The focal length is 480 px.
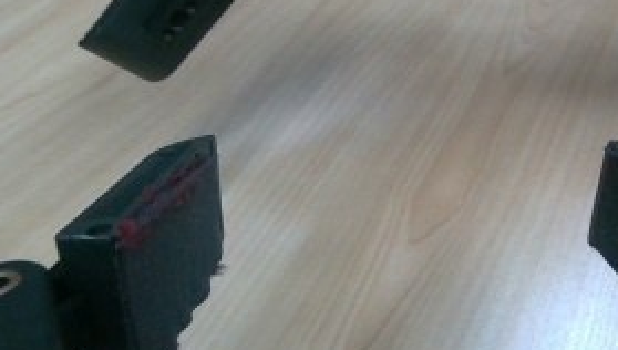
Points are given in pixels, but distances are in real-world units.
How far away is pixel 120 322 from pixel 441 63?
247mm

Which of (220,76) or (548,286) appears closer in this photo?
(548,286)

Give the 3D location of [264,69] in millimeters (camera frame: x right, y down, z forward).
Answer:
(-25, -61, 282)

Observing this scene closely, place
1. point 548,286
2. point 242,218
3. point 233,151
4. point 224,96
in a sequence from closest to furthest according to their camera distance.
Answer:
1. point 548,286
2. point 242,218
3. point 233,151
4. point 224,96

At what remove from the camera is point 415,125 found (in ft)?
0.827

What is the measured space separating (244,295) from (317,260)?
34mm

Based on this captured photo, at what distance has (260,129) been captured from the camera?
0.257m

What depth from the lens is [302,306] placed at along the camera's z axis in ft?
0.664

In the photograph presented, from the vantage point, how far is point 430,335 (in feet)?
0.629

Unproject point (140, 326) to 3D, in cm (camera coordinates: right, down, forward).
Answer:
(-2.4, 2.2, 7.5)

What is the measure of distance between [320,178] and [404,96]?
71mm

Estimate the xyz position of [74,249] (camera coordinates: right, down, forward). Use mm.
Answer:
(-32, 10, 70)

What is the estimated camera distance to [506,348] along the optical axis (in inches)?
7.32

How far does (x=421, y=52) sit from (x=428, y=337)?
0.168 meters

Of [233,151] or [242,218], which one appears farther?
[233,151]

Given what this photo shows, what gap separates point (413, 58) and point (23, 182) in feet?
0.703

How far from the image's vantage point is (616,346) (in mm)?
182

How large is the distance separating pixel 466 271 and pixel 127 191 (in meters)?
0.162

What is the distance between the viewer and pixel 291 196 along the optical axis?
9.17 inches

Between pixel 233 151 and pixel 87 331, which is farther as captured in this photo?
pixel 233 151

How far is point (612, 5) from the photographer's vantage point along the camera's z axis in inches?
11.80

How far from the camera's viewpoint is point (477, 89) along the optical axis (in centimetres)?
26.4

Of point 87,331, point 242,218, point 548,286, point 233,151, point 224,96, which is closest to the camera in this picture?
point 87,331
